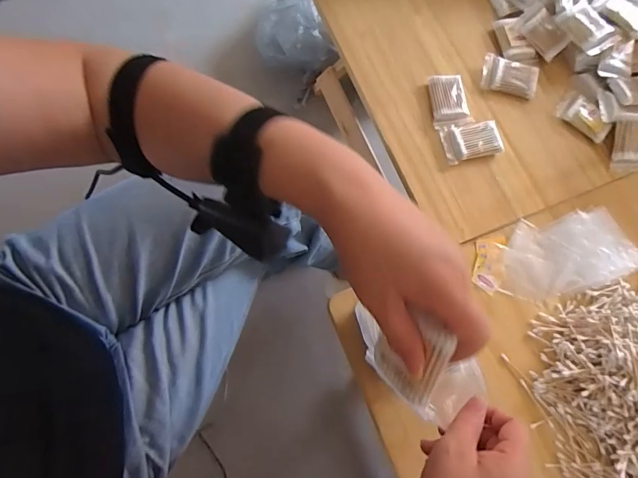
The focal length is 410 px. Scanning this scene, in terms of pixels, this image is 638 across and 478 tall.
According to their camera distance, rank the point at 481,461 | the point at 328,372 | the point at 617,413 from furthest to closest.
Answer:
the point at 328,372 → the point at 617,413 → the point at 481,461

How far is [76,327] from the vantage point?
1.442 ft

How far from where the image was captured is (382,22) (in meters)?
0.715

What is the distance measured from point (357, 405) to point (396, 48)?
2.647 feet

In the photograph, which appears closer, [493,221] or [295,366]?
[493,221]

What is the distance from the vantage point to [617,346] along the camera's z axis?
545 mm

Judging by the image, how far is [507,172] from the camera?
2.141 feet

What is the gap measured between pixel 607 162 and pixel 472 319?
1.981 feet

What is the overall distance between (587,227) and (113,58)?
26.12 inches

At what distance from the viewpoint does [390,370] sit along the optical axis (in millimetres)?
299

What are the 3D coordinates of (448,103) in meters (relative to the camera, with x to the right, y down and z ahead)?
(0.211, -0.221, 0.663)

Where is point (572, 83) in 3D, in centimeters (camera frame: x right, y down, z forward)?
(44.1, -27.1, 70.9)

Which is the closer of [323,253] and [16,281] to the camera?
[16,281]

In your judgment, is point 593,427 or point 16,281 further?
point 593,427

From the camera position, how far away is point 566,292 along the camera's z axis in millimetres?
611

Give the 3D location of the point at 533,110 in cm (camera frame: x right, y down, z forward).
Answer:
(36.4, -21.8, 68.8)

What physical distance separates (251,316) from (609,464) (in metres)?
0.814

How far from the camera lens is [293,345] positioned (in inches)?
43.31

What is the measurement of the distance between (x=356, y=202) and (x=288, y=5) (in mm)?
1136

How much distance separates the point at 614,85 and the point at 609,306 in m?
0.367

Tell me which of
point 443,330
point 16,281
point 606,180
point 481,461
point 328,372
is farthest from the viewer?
point 328,372

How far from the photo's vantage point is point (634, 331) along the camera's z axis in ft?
1.869

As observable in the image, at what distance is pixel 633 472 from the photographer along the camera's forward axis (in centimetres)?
52.8
